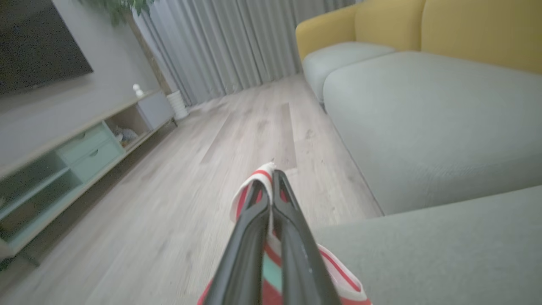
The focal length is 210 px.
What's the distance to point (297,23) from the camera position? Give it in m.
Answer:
2.997
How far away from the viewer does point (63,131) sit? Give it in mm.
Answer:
1669
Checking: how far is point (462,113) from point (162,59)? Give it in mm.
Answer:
3884
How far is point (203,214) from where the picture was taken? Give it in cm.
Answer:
106.7
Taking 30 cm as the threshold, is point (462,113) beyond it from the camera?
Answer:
Yes.
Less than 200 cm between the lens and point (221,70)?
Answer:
No.
